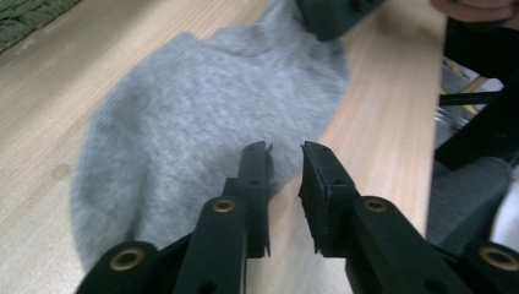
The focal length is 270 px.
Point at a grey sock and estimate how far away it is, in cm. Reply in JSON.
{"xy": [245, 87], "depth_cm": 13.0}
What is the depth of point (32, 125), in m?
0.099
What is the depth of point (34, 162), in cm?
9.4
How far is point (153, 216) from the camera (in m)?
0.083
